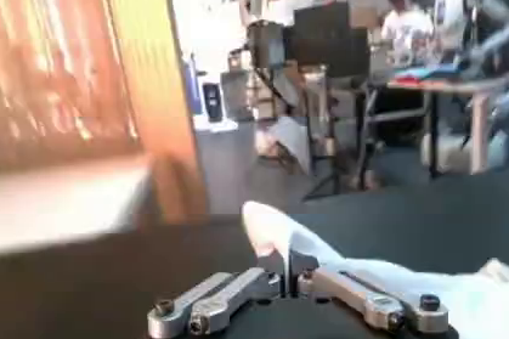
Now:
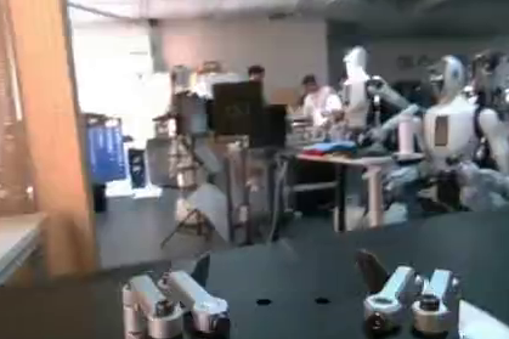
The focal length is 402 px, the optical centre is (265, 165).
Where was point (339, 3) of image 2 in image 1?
out of view
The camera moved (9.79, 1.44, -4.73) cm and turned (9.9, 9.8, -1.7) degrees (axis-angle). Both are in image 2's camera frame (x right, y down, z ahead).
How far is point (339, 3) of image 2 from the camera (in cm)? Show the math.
Same point in image 1: out of view, so can't triangulate
Depth ~ 476.4 cm
